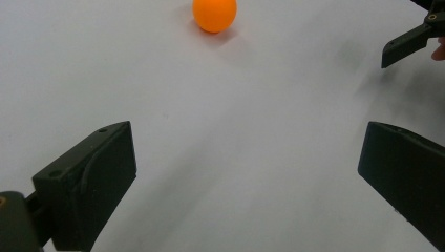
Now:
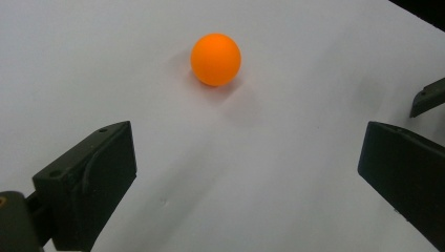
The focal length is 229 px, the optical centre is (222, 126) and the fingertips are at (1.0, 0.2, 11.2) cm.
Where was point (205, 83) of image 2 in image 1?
[205, 30]
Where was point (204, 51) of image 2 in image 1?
[204, 1]
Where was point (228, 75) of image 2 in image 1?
[226, 20]
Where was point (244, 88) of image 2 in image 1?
[240, 38]
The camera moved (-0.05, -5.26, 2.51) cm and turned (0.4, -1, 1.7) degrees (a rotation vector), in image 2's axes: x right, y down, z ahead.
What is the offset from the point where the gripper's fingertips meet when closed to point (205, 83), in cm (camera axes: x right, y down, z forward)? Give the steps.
In image 1: (205, 30)
Lens distortion: small
With the camera's turn undone = (205, 30) rotated by (-0.4, 1, -1.7) degrees = (206, 32)
Parallax in y = 32 - 83 = -51 px
Pixels from centre = 32 - 126 = -94 px
Depth = (focal length * move down - pixels from centre * move ahead) / parallax = (229 * (-5.26) - (-94) * 2.51) / (-51) = (-1204.54 - (-235.94)) / (-51) = -968.6 / (-51) = 19.0 cm
Right of the camera = (x - centre x) * depth / focal length = (205 - 222) * 19.0 / 229 = -1.4 cm
Down from the camera = (y - centre y) * depth / focal length = (83 - 126) * 19.0 / 229 = -3.6 cm
From the fingertips = (right, down, depth) - fingertips = (-1.4, -3.6, 19.0) - (1.0, 0.2, 11.2) = (-2.4, -3.8, 7.8) cm
Is that point where the fingertips would close? no
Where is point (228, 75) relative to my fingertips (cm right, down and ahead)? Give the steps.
In image 1: (226, 20)
Lens distortion: small
With the camera's turn undone = (226, 20) rotated by (-0.4, 1, -1.7) degrees = (227, 22)
Parallax in y = 22 - 75 = -53 px
Pixels from centre = 22 - 126 = -104 px
Depth = (focal length * move down - pixels from centre * move ahead) / parallax = (229 * (-5.26) - (-104) * 2.51) / (-53) = (-1204.54 - (-261.04)) / (-53) = -943.5 / (-53) = 17.8 cm
Right of the camera = (x - centre x) * depth / focal length = (228 - 222) * 17.8 / 229 = 0.5 cm
Down from the camera = (y - centre y) * depth / focal length = (75 - 126) * 17.8 / 229 = -4.0 cm
From the fingertips = (right, down, depth) - fingertips = (0.5, -4.0, 17.8) - (1.0, 0.2, 11.2) = (-0.5, -4.2, 6.6) cm
Is that point where the fingertips would close? no
